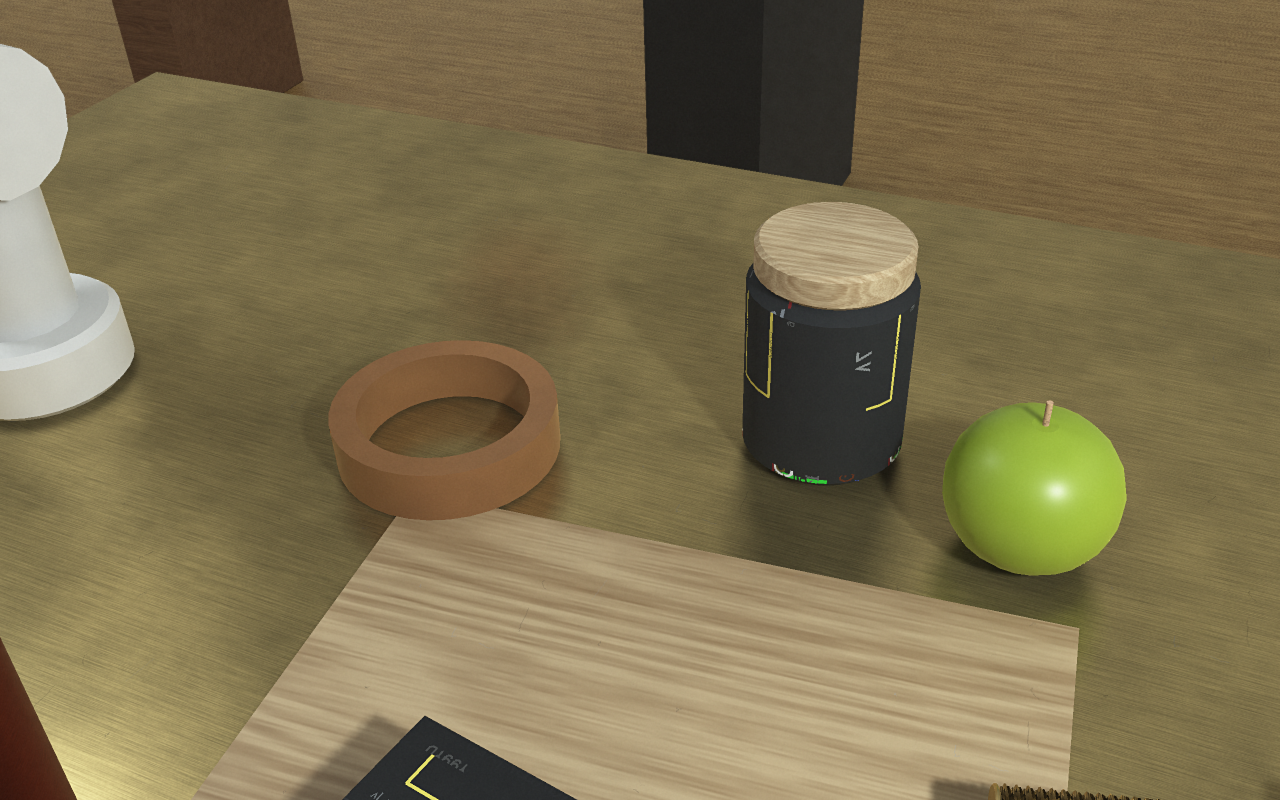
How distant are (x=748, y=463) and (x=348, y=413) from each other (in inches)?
6.91

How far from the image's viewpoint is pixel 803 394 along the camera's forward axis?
0.51 meters

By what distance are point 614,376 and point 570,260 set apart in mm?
115

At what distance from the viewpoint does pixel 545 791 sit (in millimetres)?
377

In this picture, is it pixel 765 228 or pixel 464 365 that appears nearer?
pixel 765 228

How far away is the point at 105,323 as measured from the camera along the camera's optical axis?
59.8cm

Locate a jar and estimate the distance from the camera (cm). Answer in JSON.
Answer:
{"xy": [829, 341], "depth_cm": 48.7}

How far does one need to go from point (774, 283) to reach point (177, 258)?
1.269 ft

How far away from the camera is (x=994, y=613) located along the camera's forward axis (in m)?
0.47

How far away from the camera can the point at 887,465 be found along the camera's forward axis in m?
0.54

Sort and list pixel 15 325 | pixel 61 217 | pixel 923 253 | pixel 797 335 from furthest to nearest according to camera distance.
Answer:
pixel 61 217 → pixel 923 253 → pixel 15 325 → pixel 797 335

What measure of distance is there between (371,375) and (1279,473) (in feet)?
1.30

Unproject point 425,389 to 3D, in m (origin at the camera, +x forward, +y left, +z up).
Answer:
(0.590, 0.100, 0.005)

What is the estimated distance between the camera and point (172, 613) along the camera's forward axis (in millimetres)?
488

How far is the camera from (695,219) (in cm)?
73.3

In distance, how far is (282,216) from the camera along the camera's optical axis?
750 mm

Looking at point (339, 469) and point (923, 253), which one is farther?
point (923, 253)

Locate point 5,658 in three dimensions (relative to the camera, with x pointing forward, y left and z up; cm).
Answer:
(34.2, 17.2, -7.0)
